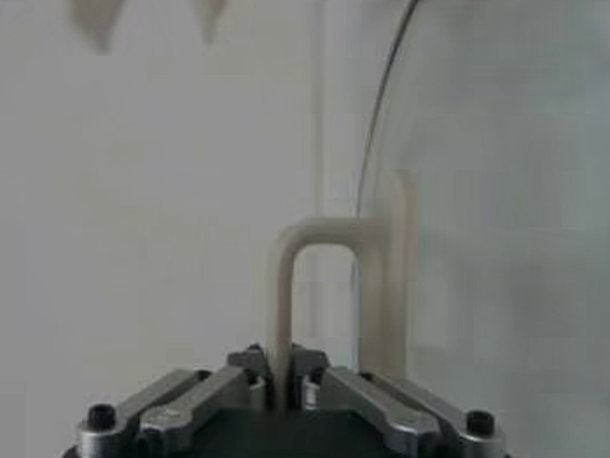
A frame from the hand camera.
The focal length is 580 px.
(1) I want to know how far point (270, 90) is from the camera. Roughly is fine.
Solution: 0.60m
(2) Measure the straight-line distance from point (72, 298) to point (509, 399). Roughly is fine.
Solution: 0.47m
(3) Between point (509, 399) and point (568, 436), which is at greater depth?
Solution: Point (509, 399)
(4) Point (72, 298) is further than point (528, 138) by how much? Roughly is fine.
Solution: 0.34m
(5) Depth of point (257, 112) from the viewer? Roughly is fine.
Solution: 0.60m
